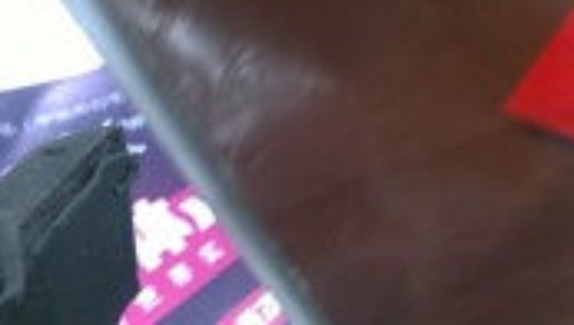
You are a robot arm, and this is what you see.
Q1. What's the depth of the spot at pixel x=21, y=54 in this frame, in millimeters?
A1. 257 millimeters

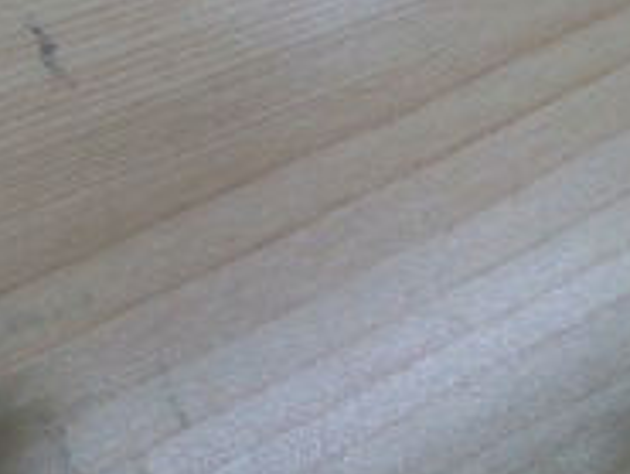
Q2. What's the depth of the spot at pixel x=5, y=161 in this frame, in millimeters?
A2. 117 millimeters

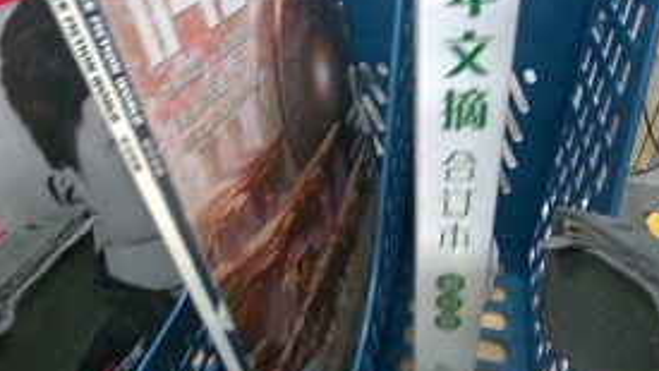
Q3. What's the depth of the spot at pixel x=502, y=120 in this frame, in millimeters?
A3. 107 millimeters

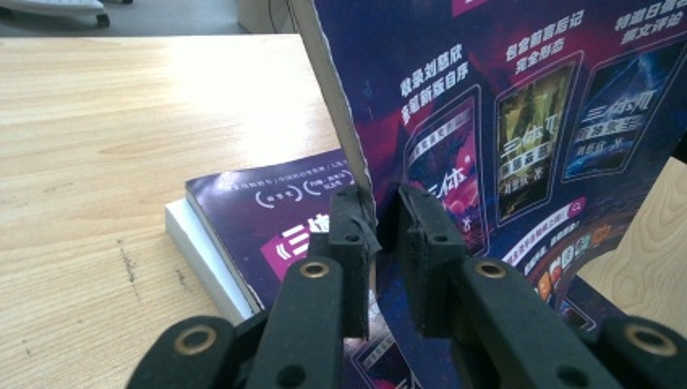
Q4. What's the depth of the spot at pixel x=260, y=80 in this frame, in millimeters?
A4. 365 millimeters

